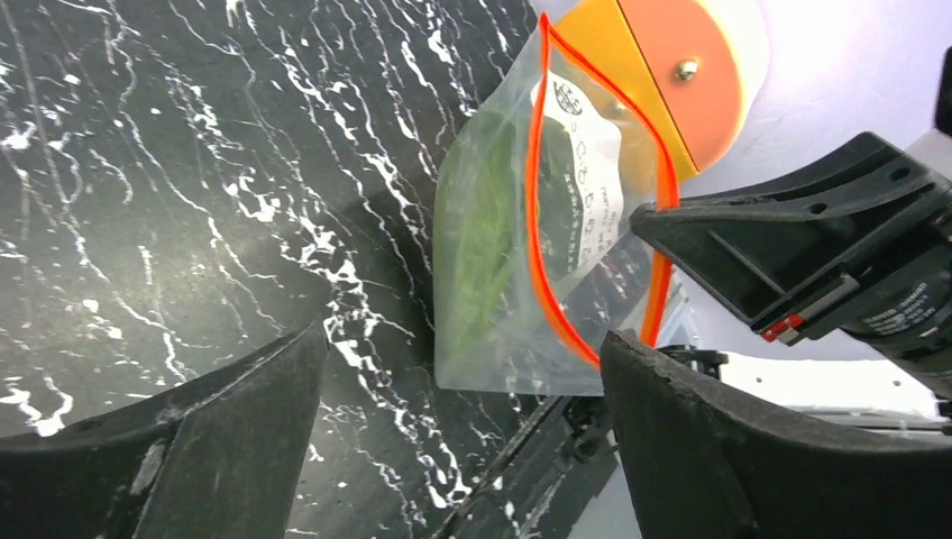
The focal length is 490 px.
From the jaws, how far left or right is the bag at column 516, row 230? Lining my fingers up with the bag takes a sideways move of 1.1 inches right.
How far in front of the end effector tip, along its axis, is the bag? In the pointing direction, the distance still to close between the jaws and the bag is 4.1 inches.
